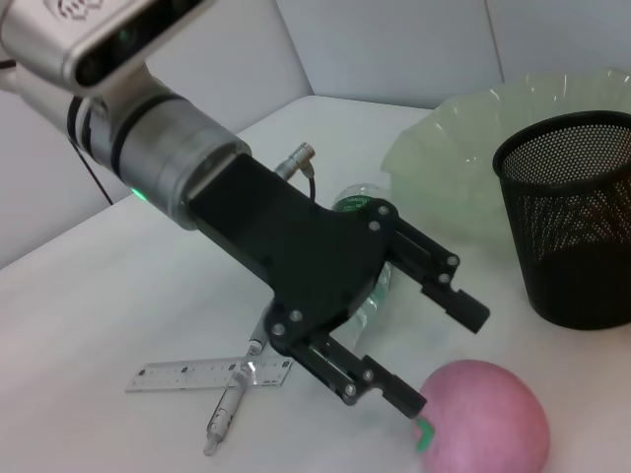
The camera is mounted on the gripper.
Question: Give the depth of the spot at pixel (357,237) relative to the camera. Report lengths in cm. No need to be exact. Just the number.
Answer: 28

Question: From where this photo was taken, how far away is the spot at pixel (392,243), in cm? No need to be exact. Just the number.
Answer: 29

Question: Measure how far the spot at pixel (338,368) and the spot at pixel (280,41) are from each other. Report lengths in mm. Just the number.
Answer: 770

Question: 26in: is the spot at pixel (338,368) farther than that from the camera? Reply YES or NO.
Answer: NO

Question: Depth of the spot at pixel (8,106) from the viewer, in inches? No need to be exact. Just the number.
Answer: 31

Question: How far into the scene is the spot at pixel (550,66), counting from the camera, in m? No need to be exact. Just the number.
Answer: 0.56

